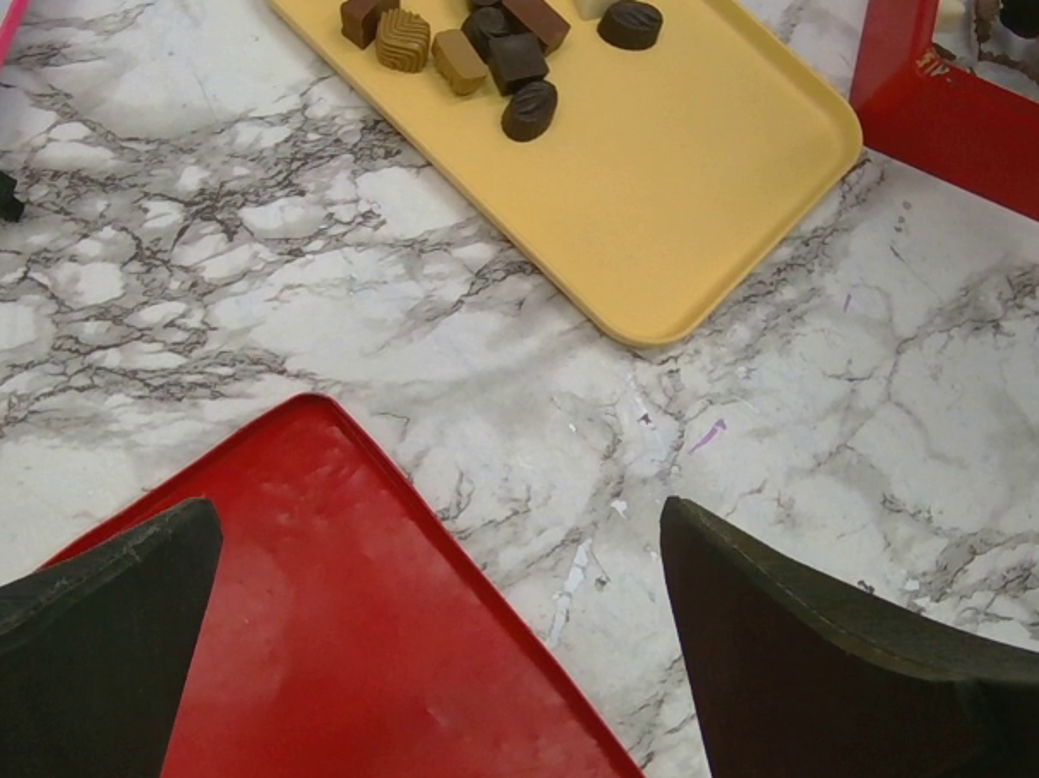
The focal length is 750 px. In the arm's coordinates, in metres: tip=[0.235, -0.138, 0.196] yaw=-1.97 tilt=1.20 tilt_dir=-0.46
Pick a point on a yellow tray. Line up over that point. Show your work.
Yellow tray: pixel (695, 146)
Where the gripper would land: (381, 598)
Gap right in the picture ≈ 0.166 m
Gap up in the picture ≈ 0.249 m
Picture right, in the arm's axes = (cos(yaw), sin(yaw)) = (cos(-1.97), sin(-1.97)) = (-0.389, -0.921)
Picture up, in the arm's axes = (-sin(yaw), cos(yaw)) = (0.921, -0.389)
Move = gap right * picture right + gap up * picture up = 0.166 * (-0.389, -0.921) + 0.249 * (0.921, -0.389) = (0.165, -0.250) m
Goal = tip + move = (0.235, -0.138) + (0.165, -0.250) = (0.400, -0.388) m
Length of the move = sqrt(0.165^2 + (-0.250)^2) = 0.300 m
Lined up to begin with (within 0.02 m)? 0.300 >= 0.02, so no
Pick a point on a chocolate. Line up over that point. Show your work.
Chocolate: pixel (528, 112)
Where the gripper would land: (381, 598)
Gap right in the picture ≈ 0.066 m
Gap up in the picture ≈ 0.245 m
Picture right, in the arm's axes = (cos(yaw), sin(yaw)) = (cos(-1.97), sin(-1.97)) = (-0.389, -0.921)
Picture up, in the arm's axes = (-sin(yaw), cos(yaw)) = (0.921, -0.389)
Move = gap right * picture right + gap up * picture up = 0.066 * (-0.389, -0.921) + 0.245 * (0.921, -0.389) = (0.200, -0.156) m
Goal = tip + move = (0.235, -0.138) + (0.200, -0.156) = (0.435, -0.294) m
Length of the move = sqrt(0.200^2 + (-0.156)^2) = 0.254 m
Lined up to begin with (within 0.02 m)? 0.254 >= 0.02, so no
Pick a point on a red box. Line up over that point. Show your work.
Red box: pixel (998, 144)
Where the gripper would land: (381, 598)
Gap right in the picture ≈ 0.333 m
Gap up in the picture ≈ 0.248 m
Picture right, in the arm's axes = (cos(yaw), sin(yaw)) = (cos(-1.97), sin(-1.97)) = (-0.389, -0.921)
Picture up, in the arm's axes = (-sin(yaw), cos(yaw)) = (0.921, -0.389)
Move = gap right * picture right + gap up * picture up = 0.333 * (-0.389, -0.921) + 0.248 * (0.921, -0.389) = (0.099, -0.403) m
Goal = tip + move = (0.235, -0.138) + (0.099, -0.403) = (0.334, -0.541) m
Length of the move = sqrt(0.099^2 + (-0.403)^2) = 0.415 m
Lined up to begin with (within 0.02 m)? 0.415 >= 0.02, so no
